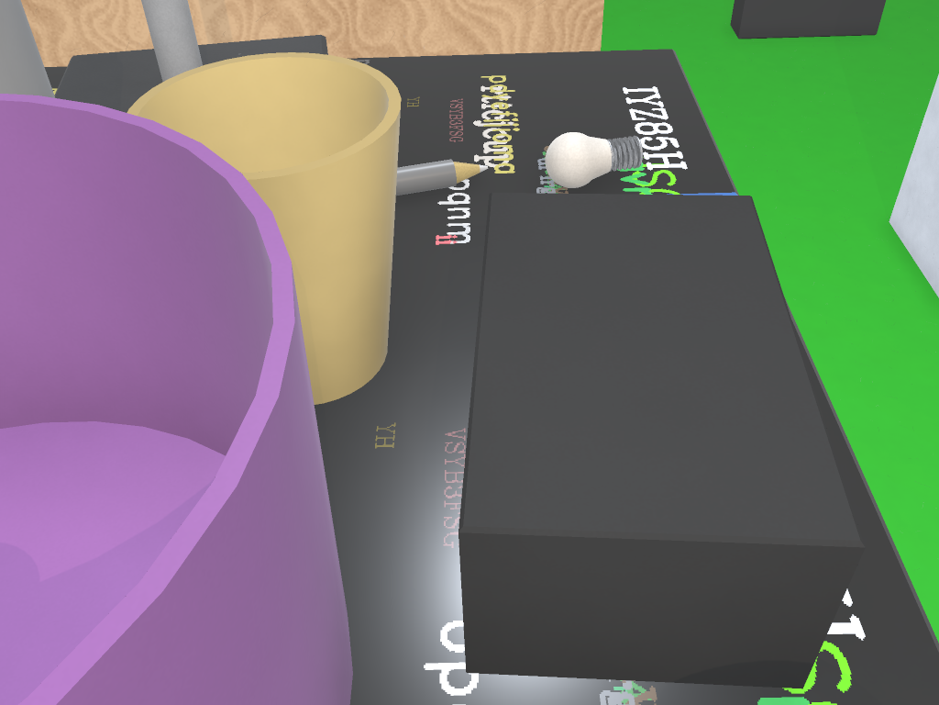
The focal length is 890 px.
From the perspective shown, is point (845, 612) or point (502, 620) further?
point (845, 612)

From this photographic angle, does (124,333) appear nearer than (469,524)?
No

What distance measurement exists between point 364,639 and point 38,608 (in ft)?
0.237

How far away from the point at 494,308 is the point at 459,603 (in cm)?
6.6

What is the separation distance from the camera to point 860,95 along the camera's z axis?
7.871 ft

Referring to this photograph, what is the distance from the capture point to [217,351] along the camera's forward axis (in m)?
0.199

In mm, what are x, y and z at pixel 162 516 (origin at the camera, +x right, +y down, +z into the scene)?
(-74, 39, 214)

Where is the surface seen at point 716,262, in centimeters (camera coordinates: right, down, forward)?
(5.8, -2.1, 21.0)

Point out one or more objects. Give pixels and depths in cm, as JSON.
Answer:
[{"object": "bulb", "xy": [590, 158], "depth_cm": 31.6}]

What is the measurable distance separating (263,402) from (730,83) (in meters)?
2.589

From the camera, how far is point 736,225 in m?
0.221

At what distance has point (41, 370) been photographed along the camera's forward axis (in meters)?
0.228

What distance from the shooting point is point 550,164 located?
32.0 cm

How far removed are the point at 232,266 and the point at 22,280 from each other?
2.80 inches

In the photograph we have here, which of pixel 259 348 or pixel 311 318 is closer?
pixel 259 348

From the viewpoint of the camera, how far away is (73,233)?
0.199 m

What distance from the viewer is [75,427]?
0.780ft

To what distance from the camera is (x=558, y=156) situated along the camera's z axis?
0.317 meters
